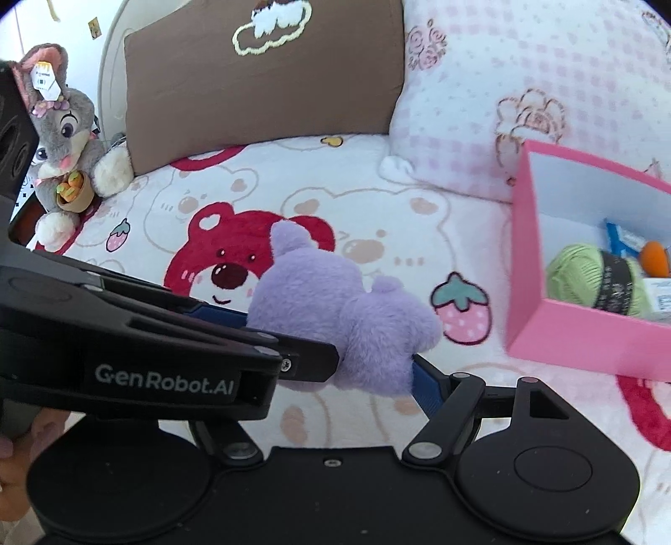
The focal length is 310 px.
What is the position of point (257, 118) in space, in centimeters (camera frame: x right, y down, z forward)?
(-12.9, -29.9, 47.0)

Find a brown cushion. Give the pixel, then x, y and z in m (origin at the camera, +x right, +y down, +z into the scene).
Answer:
[260,79], at (-0.115, -0.339, 0.410)

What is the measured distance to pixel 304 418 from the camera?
0.266m

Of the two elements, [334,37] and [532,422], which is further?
[334,37]

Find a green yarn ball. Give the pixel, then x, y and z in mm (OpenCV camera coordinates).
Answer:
(587, 281), at (224, -8, 206)

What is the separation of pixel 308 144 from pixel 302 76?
0.121 meters

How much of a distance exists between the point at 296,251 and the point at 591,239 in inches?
14.63

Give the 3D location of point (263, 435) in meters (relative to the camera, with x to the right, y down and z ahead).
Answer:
(-0.063, 0.133, 0.261)

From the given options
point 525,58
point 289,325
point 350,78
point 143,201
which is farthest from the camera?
point 143,201

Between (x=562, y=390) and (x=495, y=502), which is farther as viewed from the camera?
(x=562, y=390)

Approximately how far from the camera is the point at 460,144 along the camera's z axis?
331 mm

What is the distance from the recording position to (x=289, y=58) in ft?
1.226

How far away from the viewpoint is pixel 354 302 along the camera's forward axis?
149mm

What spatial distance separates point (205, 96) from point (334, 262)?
495 mm

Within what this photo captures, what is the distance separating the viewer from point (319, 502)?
0.143ft

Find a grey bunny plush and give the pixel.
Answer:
(63, 142)

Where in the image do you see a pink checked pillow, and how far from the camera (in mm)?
(524, 84), 268 mm

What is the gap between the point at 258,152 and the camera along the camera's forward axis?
499 millimetres

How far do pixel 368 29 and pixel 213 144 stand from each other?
1.172 ft

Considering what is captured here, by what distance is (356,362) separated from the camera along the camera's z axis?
132 mm

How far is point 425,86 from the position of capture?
33.4cm
